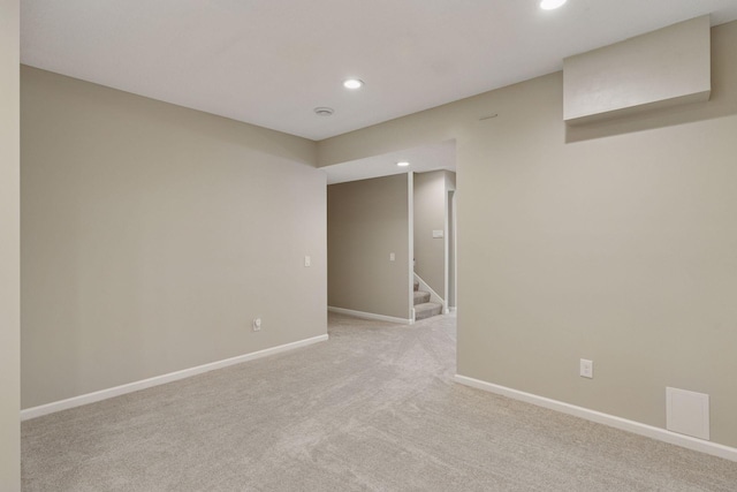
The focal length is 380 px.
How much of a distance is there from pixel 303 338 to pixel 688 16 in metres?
4.36

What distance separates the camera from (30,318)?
2.71 m

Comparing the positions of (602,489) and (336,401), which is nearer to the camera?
(602,489)

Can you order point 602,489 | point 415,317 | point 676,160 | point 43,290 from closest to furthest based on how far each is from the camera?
point 602,489, point 676,160, point 43,290, point 415,317

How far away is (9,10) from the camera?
1.59 m

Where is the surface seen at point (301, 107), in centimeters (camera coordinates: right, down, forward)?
(-64, -131, 356)

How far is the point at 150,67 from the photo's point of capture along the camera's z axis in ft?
9.00

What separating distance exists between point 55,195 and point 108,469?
1990 millimetres

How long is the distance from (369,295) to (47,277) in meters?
4.32

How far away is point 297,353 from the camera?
4301mm

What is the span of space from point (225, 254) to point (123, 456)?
6.60 ft

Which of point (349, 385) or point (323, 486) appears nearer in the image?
point (323, 486)

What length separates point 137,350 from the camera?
324 cm

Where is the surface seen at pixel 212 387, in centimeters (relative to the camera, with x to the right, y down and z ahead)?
(-136, 123, 328)

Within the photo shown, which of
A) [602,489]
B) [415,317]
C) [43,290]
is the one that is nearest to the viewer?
[602,489]

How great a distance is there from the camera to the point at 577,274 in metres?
2.74

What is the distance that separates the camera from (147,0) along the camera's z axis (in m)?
2.00

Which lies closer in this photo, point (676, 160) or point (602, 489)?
point (602, 489)

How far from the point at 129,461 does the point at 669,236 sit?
3527 millimetres

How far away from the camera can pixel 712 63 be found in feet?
7.31

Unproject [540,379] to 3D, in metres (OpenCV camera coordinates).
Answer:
(1.33, 1.03, 2.90)

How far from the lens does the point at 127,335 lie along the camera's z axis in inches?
125

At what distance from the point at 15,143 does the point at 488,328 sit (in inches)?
127
